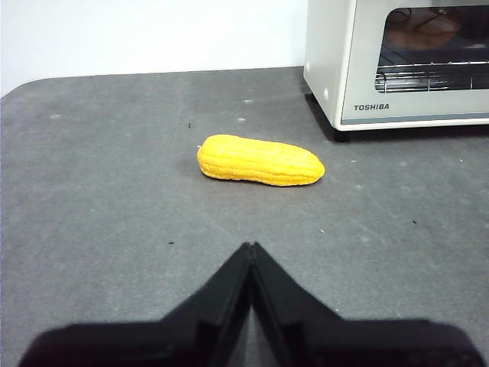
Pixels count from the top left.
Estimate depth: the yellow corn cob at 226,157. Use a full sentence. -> The yellow corn cob at 226,157 appears at a camera distance of 35.5 centimetres.
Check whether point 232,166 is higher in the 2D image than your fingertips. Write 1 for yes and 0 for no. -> 1.
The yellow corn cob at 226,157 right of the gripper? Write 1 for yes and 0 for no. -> 0
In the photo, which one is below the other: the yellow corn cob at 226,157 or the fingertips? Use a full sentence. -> In the photo, the fingertips are below the yellow corn cob at 226,157.
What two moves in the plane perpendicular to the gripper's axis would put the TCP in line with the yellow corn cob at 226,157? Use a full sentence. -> The sideways and vertical offset from the gripper's axis to the yellow corn cob at 226,157 is 2.5 centimetres to the left and 2.7 centimetres down.
